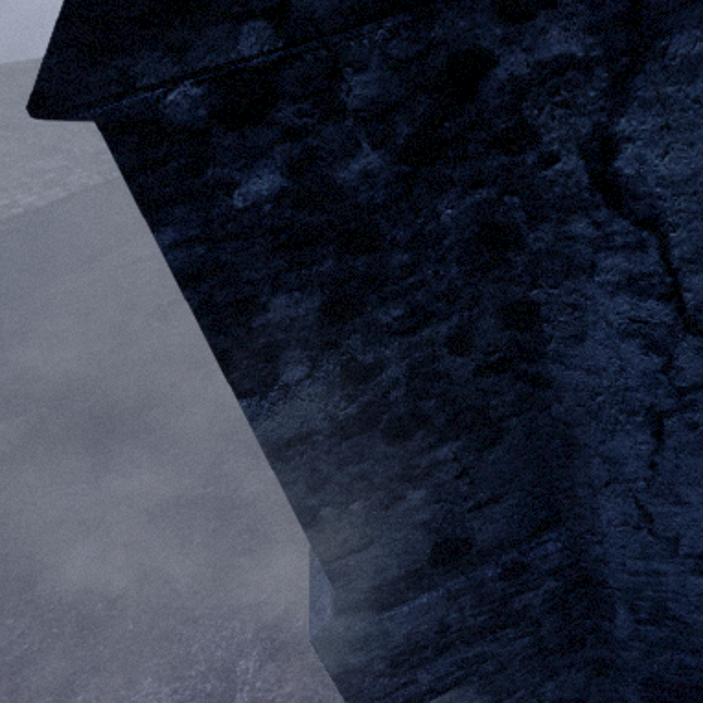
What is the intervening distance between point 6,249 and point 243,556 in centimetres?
2292

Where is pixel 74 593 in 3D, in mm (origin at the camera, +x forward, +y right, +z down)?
(7801, -3216, 2877)

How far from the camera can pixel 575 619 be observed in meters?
3.16

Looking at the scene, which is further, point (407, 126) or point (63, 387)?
point (63, 387)

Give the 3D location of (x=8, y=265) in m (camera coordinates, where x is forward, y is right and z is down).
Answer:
(25.61, -13.27, -3.48)

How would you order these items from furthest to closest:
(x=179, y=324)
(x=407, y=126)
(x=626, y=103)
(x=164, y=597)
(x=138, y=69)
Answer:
1. (x=179, y=324)
2. (x=164, y=597)
3. (x=407, y=126)
4. (x=138, y=69)
5. (x=626, y=103)

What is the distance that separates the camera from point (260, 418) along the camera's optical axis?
248 centimetres

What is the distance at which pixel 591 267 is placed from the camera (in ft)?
6.94

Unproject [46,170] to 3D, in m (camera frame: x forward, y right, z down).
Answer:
(27.87, -13.01, -8.03)

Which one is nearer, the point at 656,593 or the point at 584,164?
the point at 584,164

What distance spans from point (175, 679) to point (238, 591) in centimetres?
98

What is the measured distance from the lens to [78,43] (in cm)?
187

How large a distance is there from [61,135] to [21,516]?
25.0 meters

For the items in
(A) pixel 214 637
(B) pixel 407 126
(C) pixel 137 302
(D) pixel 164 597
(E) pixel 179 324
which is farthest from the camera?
(C) pixel 137 302

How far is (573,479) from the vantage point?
272 centimetres

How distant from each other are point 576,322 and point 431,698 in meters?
2.29

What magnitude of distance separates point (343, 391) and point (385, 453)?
1.20 ft

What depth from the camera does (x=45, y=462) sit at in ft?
37.1

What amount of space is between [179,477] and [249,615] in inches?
132

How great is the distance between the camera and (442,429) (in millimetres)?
2599

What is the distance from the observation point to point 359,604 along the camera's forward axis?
2.95 meters

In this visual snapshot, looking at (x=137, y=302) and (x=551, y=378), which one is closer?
(x=551, y=378)

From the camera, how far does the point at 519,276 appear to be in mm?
2294
